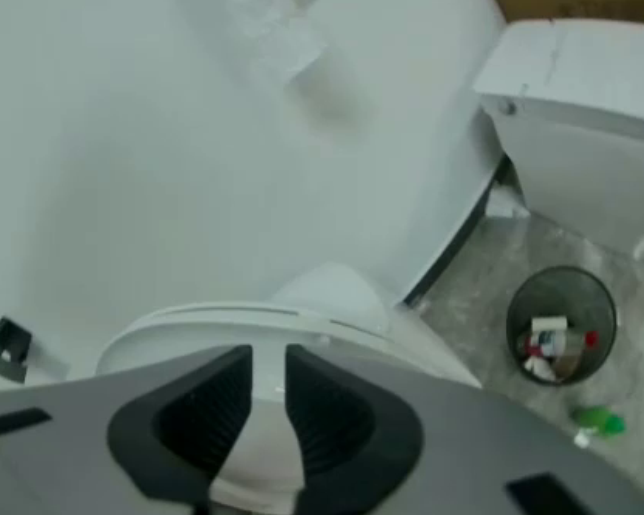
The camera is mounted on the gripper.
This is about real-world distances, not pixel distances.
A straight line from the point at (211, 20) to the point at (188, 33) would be 5.0 cm long.
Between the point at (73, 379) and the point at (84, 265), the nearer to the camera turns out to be the point at (84, 265).
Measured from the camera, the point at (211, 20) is 26.2 cm away.
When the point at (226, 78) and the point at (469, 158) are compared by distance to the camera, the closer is the point at (226, 78).
